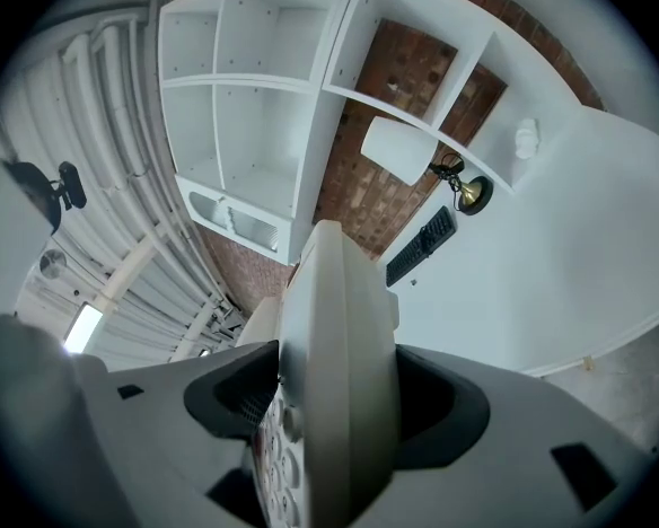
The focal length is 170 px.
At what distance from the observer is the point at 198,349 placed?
300.1cm

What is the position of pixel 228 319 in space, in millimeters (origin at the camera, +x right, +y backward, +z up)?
(-2205, -3348, -1211)

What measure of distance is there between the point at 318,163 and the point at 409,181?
31.0cm

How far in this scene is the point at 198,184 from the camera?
60.0cm

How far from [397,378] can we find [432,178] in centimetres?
76.2

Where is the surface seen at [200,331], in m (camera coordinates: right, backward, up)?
(-2.447, -2.691, -1.259)

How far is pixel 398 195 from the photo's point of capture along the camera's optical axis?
2.309 feet

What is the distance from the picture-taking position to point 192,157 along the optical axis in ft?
2.051

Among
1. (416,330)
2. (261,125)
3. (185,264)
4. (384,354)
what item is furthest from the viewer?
(185,264)

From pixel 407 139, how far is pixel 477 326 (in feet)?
1.524

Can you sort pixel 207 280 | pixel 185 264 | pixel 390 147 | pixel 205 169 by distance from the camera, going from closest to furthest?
pixel 390 147 < pixel 205 169 < pixel 185 264 < pixel 207 280

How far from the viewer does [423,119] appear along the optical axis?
39.3cm

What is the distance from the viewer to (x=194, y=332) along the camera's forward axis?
2571mm

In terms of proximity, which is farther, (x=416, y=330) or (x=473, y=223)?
(x=416, y=330)

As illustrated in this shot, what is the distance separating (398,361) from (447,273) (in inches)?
19.95

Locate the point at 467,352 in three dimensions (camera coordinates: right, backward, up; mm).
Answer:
(295, -281, -190)

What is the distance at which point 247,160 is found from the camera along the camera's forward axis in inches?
24.85

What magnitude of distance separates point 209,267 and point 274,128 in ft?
7.125

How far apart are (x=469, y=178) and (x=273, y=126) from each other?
758 mm

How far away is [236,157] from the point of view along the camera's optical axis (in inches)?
22.04

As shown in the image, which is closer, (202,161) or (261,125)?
(261,125)

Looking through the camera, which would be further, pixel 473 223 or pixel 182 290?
pixel 182 290

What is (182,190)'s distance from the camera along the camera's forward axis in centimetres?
65.6
